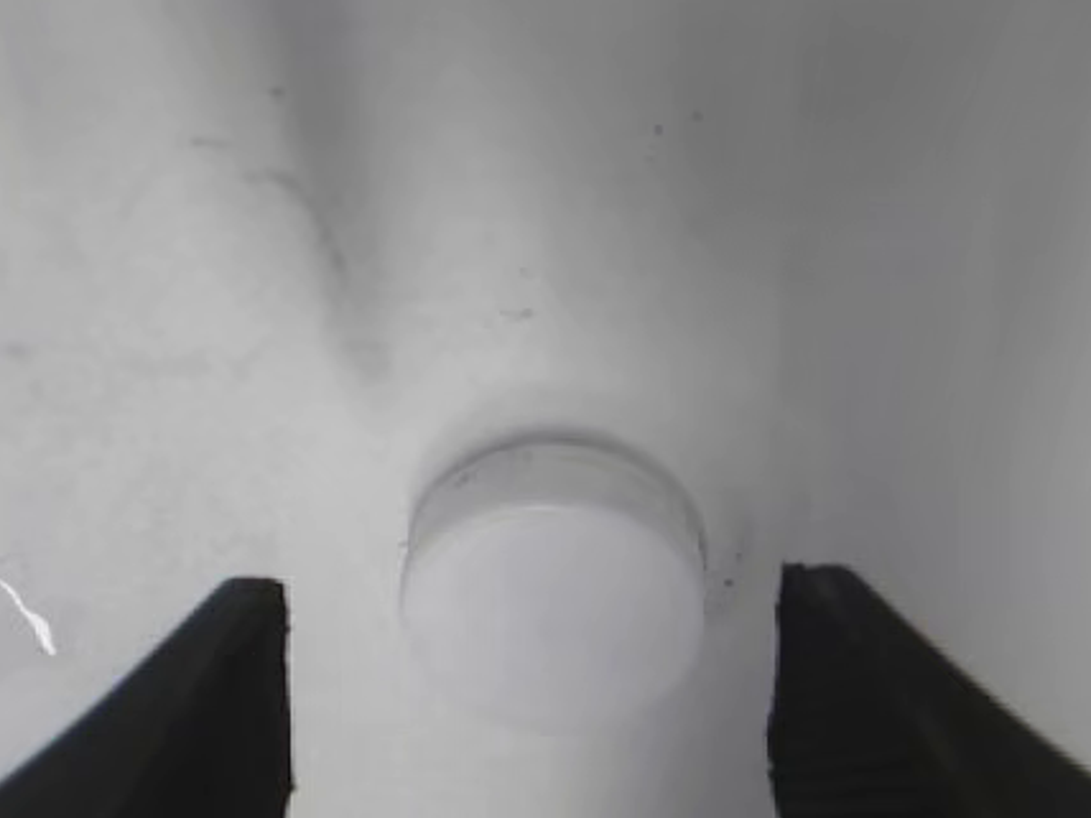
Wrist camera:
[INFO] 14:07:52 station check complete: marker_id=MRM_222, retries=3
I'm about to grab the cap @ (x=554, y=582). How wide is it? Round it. ~4 centimeters
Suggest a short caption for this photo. Round white object on a scuffed pale surface
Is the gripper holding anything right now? No, it is open and doesn't appear to be holding anything.
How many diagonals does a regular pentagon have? Five
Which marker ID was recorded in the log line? The recorded marker ID was MRM_222.
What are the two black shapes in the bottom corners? Gripper fingers
